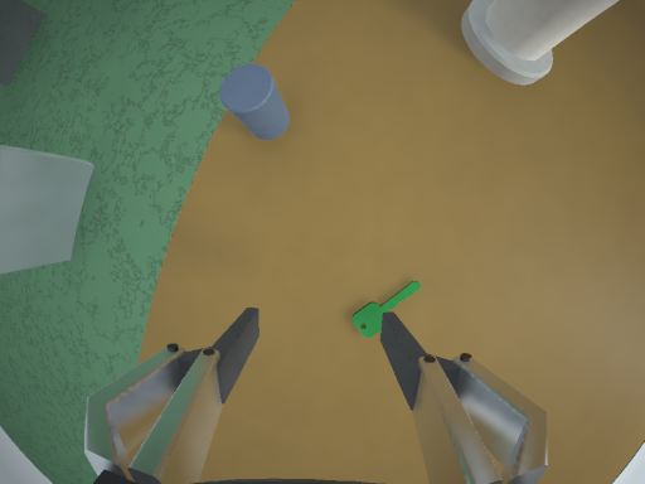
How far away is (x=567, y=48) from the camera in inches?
6.66

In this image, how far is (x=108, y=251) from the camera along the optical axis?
1120mm

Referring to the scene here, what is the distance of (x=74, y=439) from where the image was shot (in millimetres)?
1296

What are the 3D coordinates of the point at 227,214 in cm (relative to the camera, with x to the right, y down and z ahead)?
(-6.9, -2.0, 19.8)

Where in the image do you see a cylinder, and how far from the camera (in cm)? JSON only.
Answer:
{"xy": [255, 101], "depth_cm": 13.3}

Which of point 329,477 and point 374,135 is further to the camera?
point 329,477

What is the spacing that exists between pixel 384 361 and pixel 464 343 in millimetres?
67

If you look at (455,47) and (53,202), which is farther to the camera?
(53,202)

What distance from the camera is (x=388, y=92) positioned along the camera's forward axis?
0.186 m

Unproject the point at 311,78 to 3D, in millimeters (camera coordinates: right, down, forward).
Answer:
(-8, -120, 187)

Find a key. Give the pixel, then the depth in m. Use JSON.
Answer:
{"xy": [374, 310], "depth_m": 0.197}

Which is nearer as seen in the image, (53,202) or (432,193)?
(432,193)

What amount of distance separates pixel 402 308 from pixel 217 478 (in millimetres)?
277

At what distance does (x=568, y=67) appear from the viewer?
6.77 inches

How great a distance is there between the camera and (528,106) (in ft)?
0.591

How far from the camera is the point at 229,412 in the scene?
0.700ft

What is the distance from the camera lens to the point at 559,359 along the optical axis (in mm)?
198

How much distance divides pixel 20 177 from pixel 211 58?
977 millimetres

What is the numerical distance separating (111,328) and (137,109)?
1.110 metres
